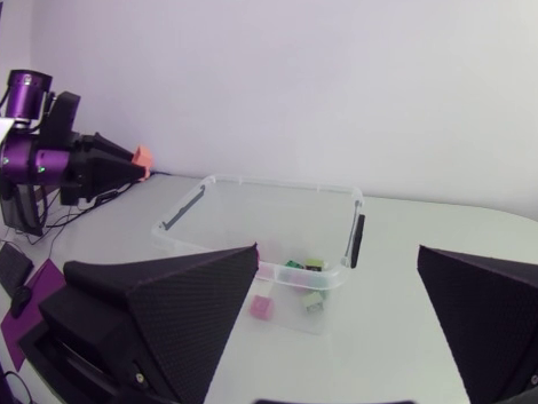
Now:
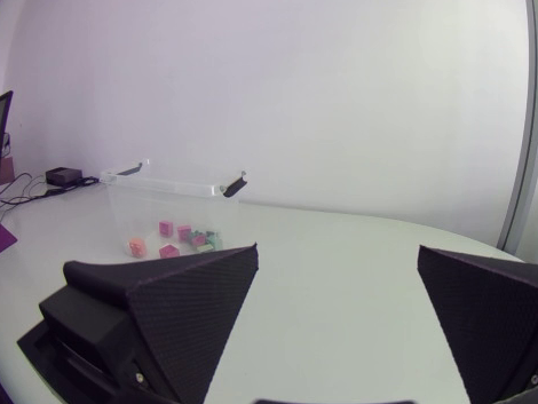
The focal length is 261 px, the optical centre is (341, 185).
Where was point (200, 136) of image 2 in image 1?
[274, 118]
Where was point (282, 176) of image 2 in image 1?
[383, 163]
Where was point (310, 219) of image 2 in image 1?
[421, 218]
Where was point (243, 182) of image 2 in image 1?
[361, 222]
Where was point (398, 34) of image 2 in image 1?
out of view
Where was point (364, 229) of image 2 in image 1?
[481, 233]
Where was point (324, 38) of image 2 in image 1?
out of view
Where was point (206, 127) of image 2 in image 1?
[280, 106]
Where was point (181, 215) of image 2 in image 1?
[285, 292]
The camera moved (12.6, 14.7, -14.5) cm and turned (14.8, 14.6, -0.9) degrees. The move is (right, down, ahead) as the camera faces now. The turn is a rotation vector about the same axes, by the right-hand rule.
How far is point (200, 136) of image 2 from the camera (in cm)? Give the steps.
Same point in image 1: (274, 118)
Lens distortion: too large to triangulate
Depth ≈ 76.7 cm
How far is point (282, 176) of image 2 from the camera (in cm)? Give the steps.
Same point in image 1: (383, 163)
Lens distortion: small
Corrected for the turn = (383, 163) rotated by (-14.8, -14.6, 0.9) degrees = (316, 231)
Shift in y = 231 - 176 = 55 px
Pixels from centre = 231 - 185 = 46 px
Depth = (focal length × move down - pixels from centre × move ahead) / shift = (261 × 14.7 - 46 × (-14.5)) / 55 = (3836.7 - (-667)) / 55 = 4503.7 / 55 = 81.9 cm
